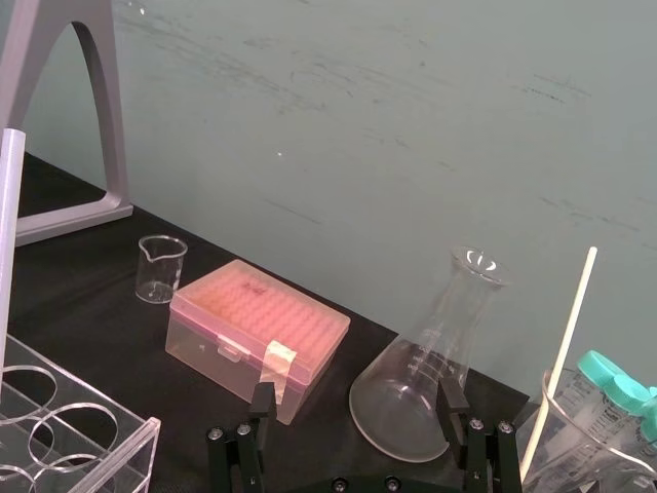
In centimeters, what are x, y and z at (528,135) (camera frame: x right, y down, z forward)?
(27.4, -16.6, 56.4)

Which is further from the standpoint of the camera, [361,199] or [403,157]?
[361,199]

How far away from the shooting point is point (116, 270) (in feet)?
1.222

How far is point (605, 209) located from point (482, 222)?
0.163 meters

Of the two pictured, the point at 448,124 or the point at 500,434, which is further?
the point at 448,124

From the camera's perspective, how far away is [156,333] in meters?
0.320

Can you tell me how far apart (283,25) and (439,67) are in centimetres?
24.9

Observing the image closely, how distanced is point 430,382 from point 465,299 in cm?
5.8

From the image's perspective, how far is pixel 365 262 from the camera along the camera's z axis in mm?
705

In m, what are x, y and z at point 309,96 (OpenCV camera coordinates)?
(-0.037, -0.250, 0.644)

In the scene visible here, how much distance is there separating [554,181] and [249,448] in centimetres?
57.6

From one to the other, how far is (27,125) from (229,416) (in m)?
0.893

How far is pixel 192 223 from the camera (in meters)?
0.803

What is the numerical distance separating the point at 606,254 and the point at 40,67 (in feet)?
2.271

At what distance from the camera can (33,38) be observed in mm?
295

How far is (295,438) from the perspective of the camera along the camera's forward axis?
0.278 meters

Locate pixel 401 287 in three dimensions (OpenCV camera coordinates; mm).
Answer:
(120, 59, 699)

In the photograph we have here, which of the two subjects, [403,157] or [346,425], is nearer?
[346,425]

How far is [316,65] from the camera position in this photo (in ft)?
2.049

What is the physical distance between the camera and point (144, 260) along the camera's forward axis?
13.03 inches

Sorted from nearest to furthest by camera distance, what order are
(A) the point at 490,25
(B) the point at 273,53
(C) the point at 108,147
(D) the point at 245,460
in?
1. (D) the point at 245,460
2. (C) the point at 108,147
3. (A) the point at 490,25
4. (B) the point at 273,53

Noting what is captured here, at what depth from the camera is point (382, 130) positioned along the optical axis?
625mm

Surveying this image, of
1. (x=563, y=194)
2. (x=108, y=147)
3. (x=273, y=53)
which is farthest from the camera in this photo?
(x=273, y=53)
